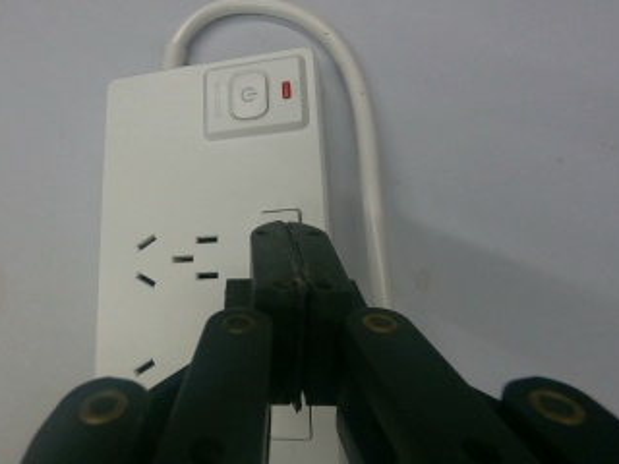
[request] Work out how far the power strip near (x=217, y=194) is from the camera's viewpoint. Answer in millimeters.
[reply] 149 mm
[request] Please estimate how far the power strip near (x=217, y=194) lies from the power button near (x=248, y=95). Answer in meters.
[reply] 0.037 m
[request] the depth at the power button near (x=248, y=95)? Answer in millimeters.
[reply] 150 mm
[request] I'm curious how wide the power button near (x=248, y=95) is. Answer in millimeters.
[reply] 13 mm
